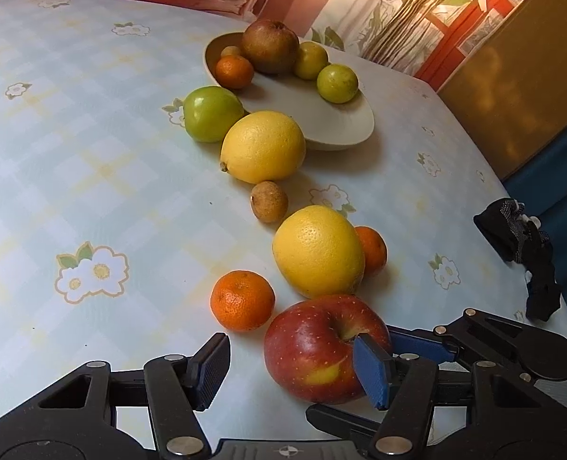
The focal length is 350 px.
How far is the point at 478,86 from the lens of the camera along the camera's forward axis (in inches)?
29.02

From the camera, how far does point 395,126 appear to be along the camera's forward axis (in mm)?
452

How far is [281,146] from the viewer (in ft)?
0.798

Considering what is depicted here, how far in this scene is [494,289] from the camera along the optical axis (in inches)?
13.96

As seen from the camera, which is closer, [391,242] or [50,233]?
[50,233]

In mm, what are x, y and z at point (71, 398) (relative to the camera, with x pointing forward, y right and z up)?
(74, -57, -43)

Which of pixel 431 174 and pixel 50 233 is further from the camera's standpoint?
pixel 431 174

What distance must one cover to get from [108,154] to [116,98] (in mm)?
68

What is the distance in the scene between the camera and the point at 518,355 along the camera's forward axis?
164 mm

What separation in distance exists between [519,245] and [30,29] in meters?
0.662

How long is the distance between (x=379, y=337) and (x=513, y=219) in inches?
15.10

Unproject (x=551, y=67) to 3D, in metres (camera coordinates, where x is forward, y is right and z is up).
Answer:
(0.608, 0.639, 0.409)

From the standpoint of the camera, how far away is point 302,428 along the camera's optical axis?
0.185m

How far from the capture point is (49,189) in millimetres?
197

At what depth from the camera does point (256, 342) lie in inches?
8.07

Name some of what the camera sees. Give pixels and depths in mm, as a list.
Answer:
- black cloth (519,240): 412 mm
- beige oval plate (334,127): 369 mm
- red apple (320,349): 161 mm
- green fruit (211,113): 249 mm
- small brown fruit (269,201): 244 mm

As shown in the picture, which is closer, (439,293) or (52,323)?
(52,323)

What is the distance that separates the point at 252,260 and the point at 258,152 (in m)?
0.074
